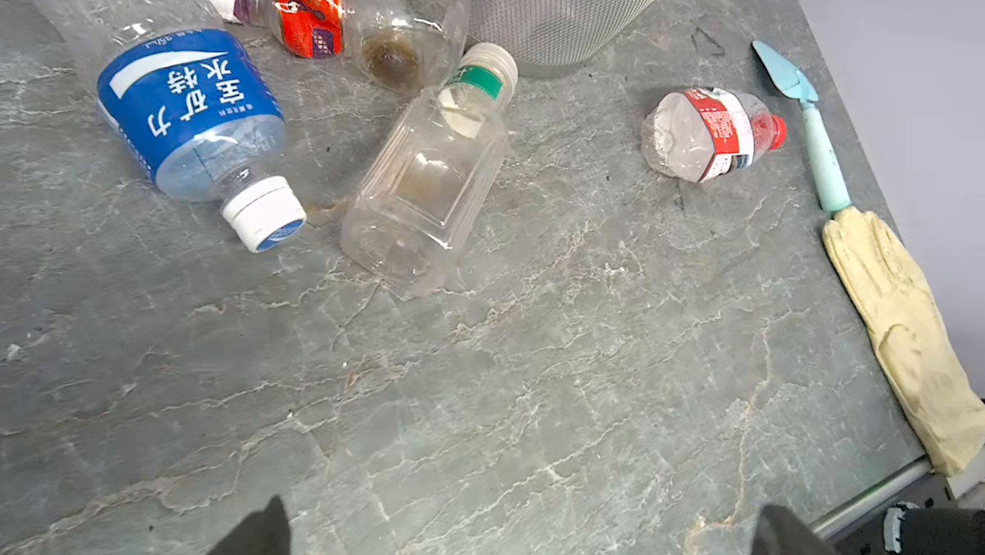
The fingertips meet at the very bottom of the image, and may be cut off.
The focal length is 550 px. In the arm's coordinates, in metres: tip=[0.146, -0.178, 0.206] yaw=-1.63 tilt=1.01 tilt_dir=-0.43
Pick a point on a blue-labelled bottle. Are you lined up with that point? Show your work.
Blue-labelled bottle: at (168, 73)
Where the gripper would land if lowered vertically: (285, 527)
Offset right in the picture: about -0.084 m
Offset up in the picture: about 0.164 m
Picture right, in the arm's axes = (cos(yaw), sin(yaw)) = (cos(-1.63), sin(-1.63)) = (-0.059, -0.998)
Picture up, in the arm's axes = (-sin(yaw), cos(yaw)) = (0.998, -0.059)
Move = offset right * picture right + offset up * picture up = -0.084 * (-0.059, -0.998) + 0.164 * (0.998, -0.059) = (0.169, 0.074) m
Goal = tip + move = (0.146, -0.178) + (0.169, 0.074) = (0.315, -0.104) m
Length of the move = sqrt(0.169^2 + 0.074^2) = 0.184 m
Lined up (within 0.02 m)? 0.184 >= 0.02, so no
